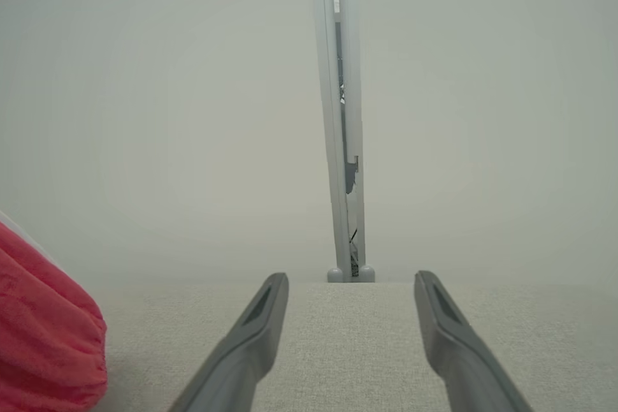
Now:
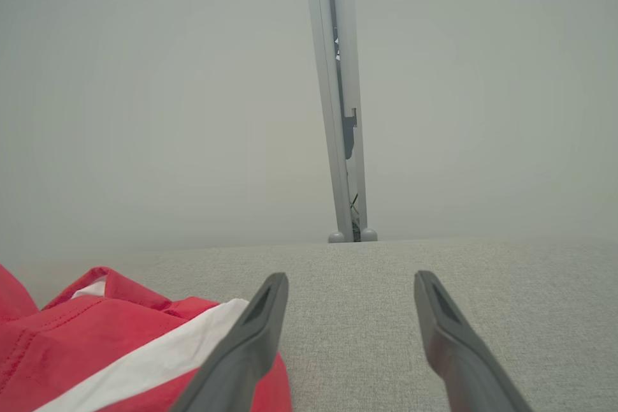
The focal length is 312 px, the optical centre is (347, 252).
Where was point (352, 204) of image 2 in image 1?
[351, 239]
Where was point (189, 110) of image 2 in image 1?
[201, 150]
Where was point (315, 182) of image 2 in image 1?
[317, 219]
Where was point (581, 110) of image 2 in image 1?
[567, 162]
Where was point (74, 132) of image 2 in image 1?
[89, 164]
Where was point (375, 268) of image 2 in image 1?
[372, 311]
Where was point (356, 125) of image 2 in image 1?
[358, 170]
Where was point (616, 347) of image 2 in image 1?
[594, 399]
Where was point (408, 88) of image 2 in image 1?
[407, 138]
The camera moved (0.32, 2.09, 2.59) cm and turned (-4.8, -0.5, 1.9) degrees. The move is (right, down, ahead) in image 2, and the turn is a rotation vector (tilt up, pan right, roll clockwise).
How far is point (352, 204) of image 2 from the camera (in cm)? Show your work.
In image 1: (351, 239)
Lens distortion: small
With the camera's turn undone = (351, 239) rotated by (4.8, 0.5, -1.9) degrees = (353, 212)
Parallax in y = 212 - 204 = 8 px, too small to triangulate
Depth ≈ 71.8 cm
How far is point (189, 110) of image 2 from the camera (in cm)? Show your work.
In image 1: (201, 150)
Lens distortion: small
With the camera's turn undone = (201, 150) rotated by (4.8, 0.5, -1.9) degrees = (196, 126)
Parallax in y = 126 - 110 = 16 px
Pixels from centre = 126 - 252 = -126 px
Depth = (focal length · move down - pixels from centre · move ahead) / parallax = (312 · 2.09 - (-126) · 2.59) / 16 = (652.08 - (-326.34)) / 16 = 978.42 / 16 = 61.2 cm
